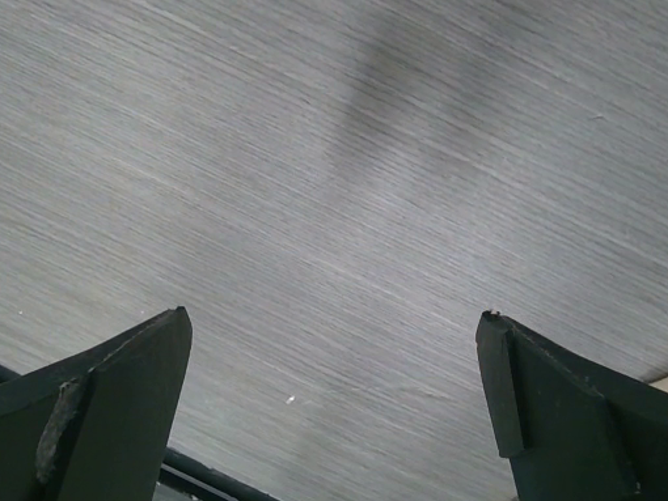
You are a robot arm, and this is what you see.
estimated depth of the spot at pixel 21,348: 364 mm.
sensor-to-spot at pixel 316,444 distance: 348 mm.
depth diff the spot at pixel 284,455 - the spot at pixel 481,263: 88 mm.
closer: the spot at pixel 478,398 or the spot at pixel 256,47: The spot at pixel 256,47.
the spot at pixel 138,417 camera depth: 112 mm.
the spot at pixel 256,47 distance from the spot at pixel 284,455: 267 mm.
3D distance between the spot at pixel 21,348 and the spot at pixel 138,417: 310 mm.
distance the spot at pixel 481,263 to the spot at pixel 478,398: 91 mm.
